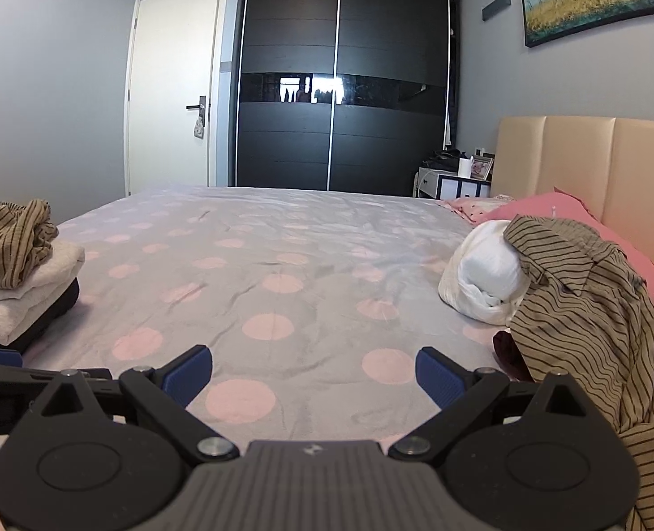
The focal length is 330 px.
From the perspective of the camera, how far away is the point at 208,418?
0.280m

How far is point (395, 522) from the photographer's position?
3.8 centimetres

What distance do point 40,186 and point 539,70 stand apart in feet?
9.403

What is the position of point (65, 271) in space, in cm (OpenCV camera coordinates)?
(-33.0, 0.7, 33.0)

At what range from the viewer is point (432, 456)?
5.3 cm

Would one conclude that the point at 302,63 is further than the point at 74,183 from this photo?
Yes

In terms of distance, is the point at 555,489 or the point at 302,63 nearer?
the point at 555,489

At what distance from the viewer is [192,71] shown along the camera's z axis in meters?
2.114

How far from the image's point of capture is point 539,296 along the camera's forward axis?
15.14 inches

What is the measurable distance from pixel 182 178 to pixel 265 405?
251.9cm

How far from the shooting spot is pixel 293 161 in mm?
2461

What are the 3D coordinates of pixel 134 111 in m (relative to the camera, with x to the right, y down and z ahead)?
(-1.568, -1.269, 2.208)

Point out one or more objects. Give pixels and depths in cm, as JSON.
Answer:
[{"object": "beige headboard", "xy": [590, 165], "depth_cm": 90.5}, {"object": "tan striped shirt", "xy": [590, 308], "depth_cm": 33.1}, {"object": "nightstand", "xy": [451, 183], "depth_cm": 176.9}, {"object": "dark wardrobe", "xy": [343, 102], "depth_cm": 230.5}]

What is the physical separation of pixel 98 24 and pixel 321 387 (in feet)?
9.029

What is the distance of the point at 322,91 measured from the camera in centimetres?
227.9

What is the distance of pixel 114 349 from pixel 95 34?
253.2 centimetres

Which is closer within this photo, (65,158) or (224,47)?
(65,158)

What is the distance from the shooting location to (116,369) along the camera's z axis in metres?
0.316
